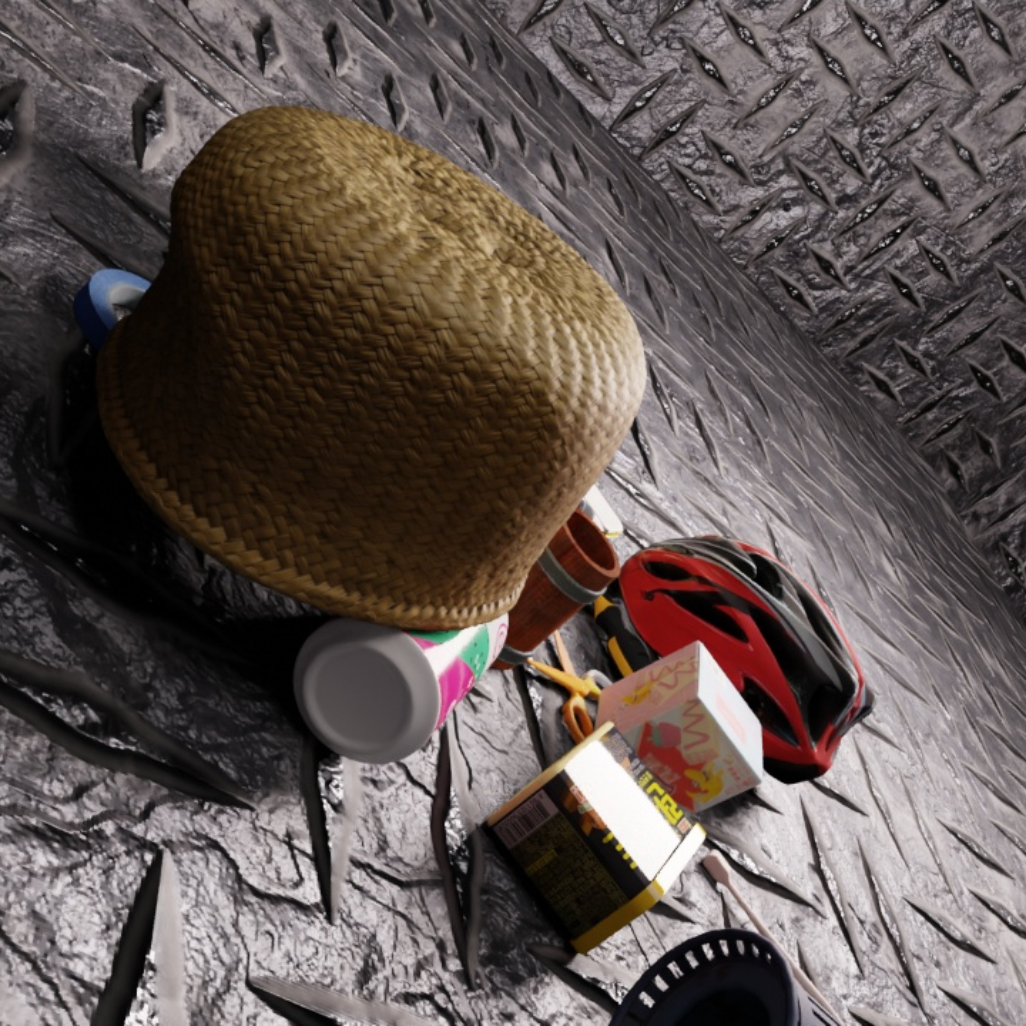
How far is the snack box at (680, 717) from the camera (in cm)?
99.8
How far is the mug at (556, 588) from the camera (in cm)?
97.8
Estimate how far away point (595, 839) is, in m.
0.816
